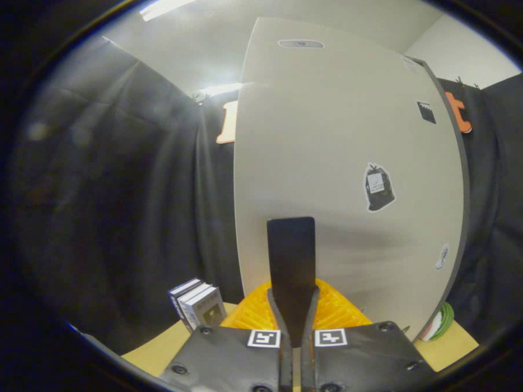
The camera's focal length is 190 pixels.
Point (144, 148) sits 692 mm from the camera.
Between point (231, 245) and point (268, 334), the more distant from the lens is point (231, 245).
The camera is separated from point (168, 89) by 754 mm.
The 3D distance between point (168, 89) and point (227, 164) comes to 602 mm.
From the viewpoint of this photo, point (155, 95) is 685 mm away.
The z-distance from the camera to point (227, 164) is 867 mm.
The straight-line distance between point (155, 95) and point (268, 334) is 1032 mm.
